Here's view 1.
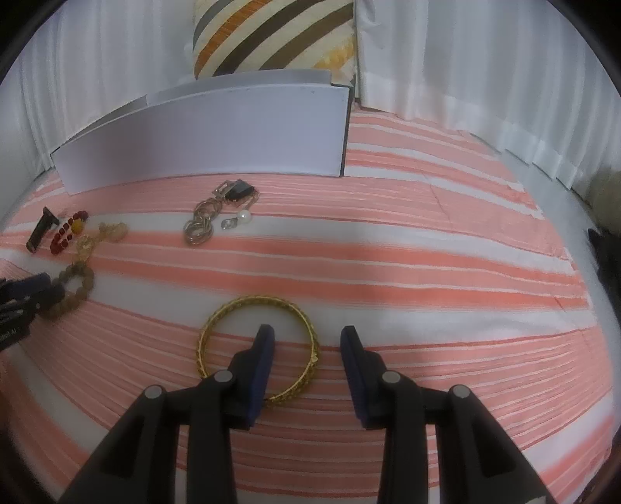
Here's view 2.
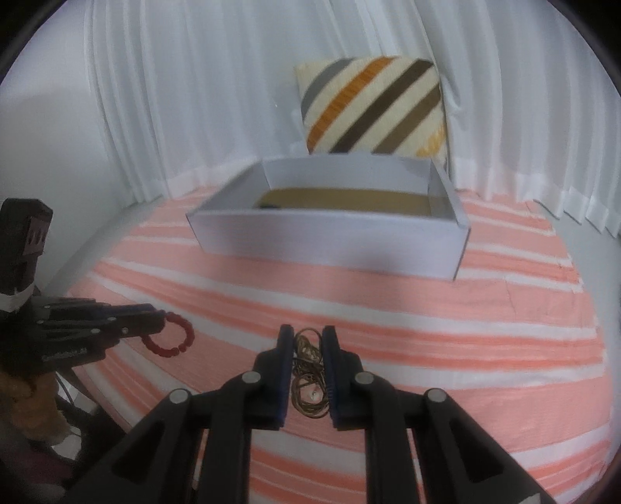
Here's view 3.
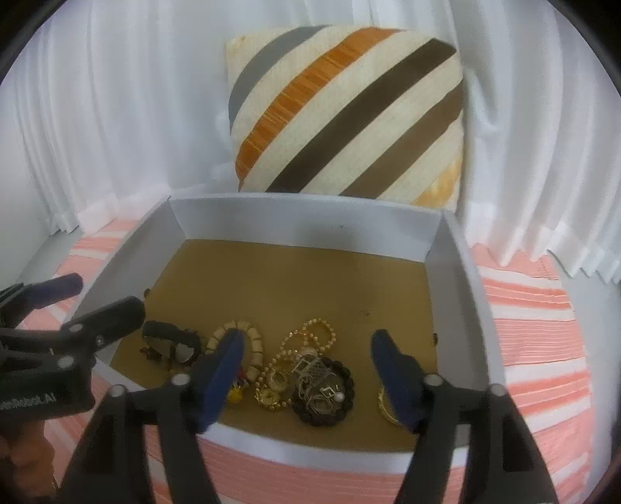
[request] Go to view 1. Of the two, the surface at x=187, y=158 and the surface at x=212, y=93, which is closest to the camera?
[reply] The surface at x=212, y=93
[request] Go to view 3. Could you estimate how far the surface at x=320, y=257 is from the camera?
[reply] 37.5 cm
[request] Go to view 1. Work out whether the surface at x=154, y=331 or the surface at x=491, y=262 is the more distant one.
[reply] The surface at x=491, y=262
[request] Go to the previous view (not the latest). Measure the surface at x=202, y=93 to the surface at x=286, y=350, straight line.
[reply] 80.3 cm
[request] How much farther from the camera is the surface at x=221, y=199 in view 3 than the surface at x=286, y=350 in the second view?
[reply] 25.5 cm
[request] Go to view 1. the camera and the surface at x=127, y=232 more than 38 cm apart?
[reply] No
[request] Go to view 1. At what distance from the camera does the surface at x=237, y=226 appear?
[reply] 18.3 cm
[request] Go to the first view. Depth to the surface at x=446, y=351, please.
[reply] 11.7 cm
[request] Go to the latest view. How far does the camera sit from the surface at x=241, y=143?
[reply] 32.4 cm
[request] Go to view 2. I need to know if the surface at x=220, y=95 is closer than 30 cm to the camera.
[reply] No
